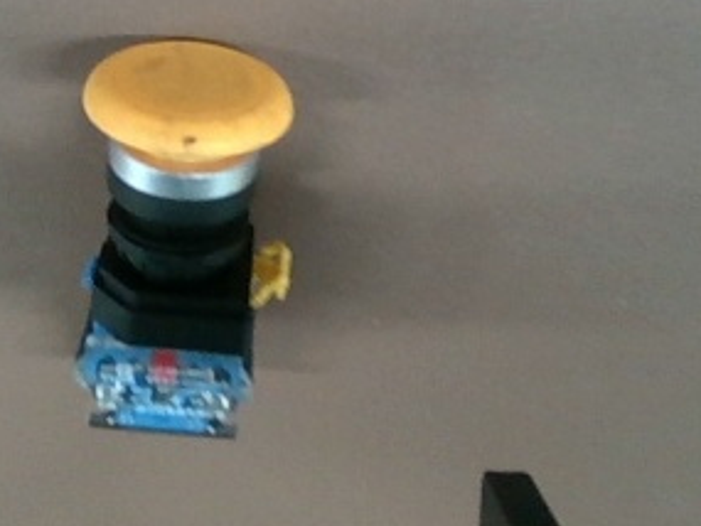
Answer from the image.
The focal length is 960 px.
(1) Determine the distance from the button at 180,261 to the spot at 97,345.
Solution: roughly 28 mm
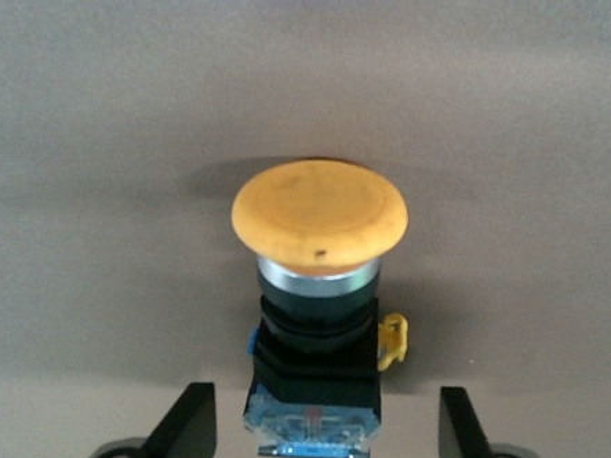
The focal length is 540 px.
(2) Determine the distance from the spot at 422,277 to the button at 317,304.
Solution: roughly 44 mm
